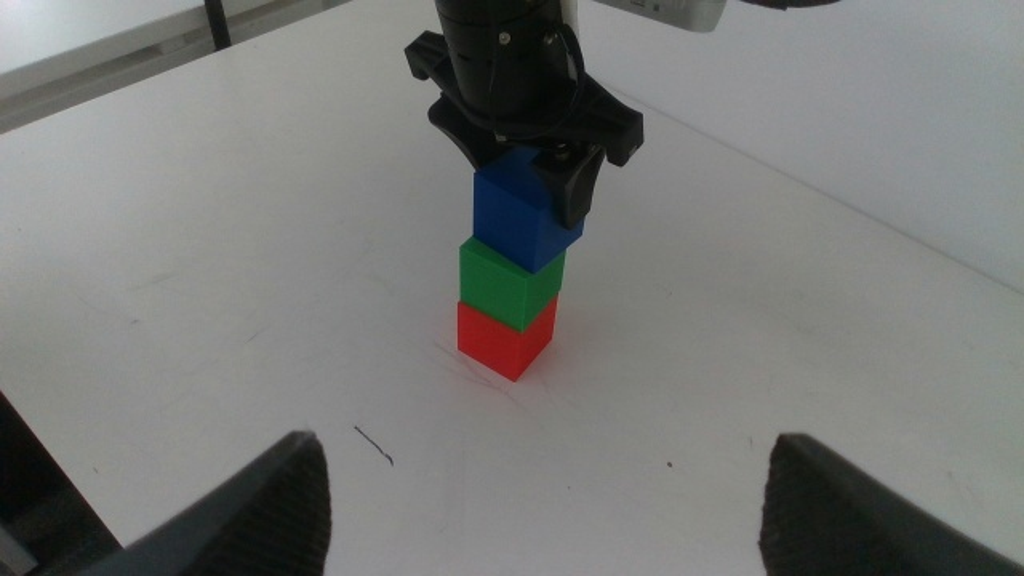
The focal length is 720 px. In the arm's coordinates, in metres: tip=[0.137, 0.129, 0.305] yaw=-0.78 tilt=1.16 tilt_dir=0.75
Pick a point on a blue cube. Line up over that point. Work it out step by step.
Blue cube: at (519, 215)
Where the gripper would land: below the image
Error right in the image ≈ 0.008 m
Error up in the image ≈ 0.259 m
Image right, in the arm's axes = (cos(yaw), sin(yaw)) = (cos(-0.78), sin(-0.78)) = (0.711, -0.703)
Image up, in the arm's axes = (-sin(yaw), cos(yaw)) = (0.703, 0.711)
Move = error right · image right + error up · image up = 0.008 · (0.711, -0.703) + 0.259 · (0.703, 0.711) = (0.188, 0.179) m
New position = tip + move = (0.137, 0.129) + (0.188, 0.179) = (0.325, 0.308) m
Length of the move = √(0.188² + 0.179²) = 0.260 m
Lined up before the move (within 0.02 m)? 0.260 ≥ 0.02, so no
